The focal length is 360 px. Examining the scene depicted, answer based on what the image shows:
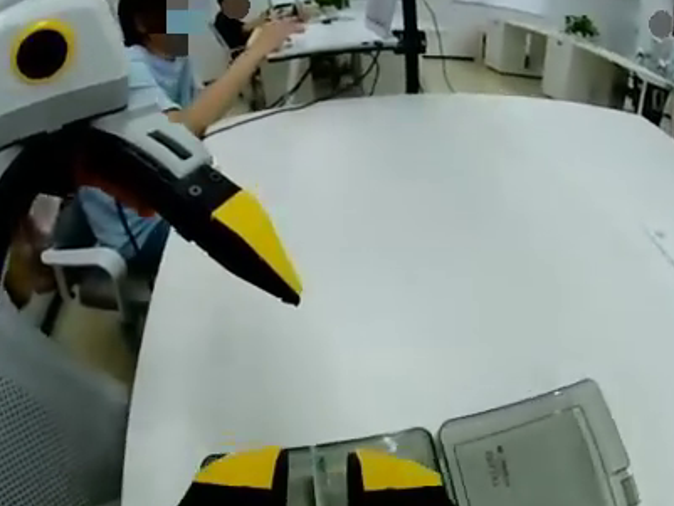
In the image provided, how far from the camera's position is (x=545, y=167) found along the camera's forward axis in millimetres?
426

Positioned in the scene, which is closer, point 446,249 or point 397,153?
point 446,249

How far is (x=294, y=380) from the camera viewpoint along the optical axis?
0.224 m

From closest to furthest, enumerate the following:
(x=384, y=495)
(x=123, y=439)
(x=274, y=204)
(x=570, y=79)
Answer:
(x=384, y=495), (x=123, y=439), (x=274, y=204), (x=570, y=79)

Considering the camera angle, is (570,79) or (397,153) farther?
(570,79)

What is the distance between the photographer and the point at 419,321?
0.833ft

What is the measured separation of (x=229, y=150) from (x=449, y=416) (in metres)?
0.470

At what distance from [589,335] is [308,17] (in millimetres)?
3075

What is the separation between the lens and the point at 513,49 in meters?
3.518

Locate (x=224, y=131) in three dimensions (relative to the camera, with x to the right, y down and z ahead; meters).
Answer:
(-0.194, -0.217, 0.582)

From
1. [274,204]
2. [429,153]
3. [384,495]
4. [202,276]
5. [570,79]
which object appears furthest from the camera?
[570,79]

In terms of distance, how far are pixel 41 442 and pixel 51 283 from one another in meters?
0.921

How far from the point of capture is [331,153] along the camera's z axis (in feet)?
1.529

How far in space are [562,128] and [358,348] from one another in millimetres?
595

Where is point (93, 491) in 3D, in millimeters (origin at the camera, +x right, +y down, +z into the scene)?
(-163, 155, 155)

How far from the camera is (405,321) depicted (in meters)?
0.255

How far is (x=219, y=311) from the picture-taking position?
27.5 cm

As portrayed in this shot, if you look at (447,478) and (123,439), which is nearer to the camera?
(447,478)

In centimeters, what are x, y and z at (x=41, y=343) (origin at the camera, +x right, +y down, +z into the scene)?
(-19.5, 5.4, 16.9)

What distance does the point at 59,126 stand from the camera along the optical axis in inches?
4.70

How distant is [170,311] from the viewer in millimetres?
277

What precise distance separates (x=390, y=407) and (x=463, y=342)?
0.073 meters

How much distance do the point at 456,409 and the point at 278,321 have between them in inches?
5.64
